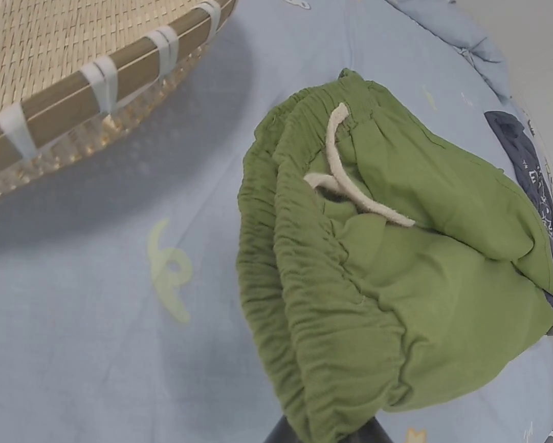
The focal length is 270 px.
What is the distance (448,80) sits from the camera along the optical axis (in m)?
0.433

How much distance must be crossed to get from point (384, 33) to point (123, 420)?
1.760ft

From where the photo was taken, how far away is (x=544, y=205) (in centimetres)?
49.3

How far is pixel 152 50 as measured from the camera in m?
0.080

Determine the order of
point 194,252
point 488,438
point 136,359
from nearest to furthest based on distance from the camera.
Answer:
point 136,359 < point 194,252 < point 488,438

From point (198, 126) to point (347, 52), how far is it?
0.724 feet

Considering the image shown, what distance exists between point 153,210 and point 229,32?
0.178 meters

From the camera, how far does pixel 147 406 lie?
10.1 centimetres

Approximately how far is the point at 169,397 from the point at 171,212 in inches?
3.66

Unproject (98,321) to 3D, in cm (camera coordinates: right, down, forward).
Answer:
(-8.5, 4.3, 10.9)

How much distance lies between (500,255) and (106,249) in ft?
0.856

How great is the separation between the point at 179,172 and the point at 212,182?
2.0cm

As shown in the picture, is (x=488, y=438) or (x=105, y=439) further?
(x=488, y=438)

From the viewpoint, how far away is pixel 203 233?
14.5cm

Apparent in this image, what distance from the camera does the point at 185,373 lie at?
115 millimetres

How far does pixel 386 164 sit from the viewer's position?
0.490 ft

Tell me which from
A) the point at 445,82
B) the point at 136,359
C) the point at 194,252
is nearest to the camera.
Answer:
the point at 136,359

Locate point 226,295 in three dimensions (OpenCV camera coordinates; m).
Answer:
(-0.027, 0.038, 0.137)

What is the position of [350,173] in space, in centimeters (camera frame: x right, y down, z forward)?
(4.2, -2.9, 15.2)

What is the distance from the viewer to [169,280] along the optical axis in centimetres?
12.9

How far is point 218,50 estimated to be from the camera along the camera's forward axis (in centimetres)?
20.0

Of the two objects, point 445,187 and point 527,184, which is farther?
point 527,184

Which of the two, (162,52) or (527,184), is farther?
(527,184)
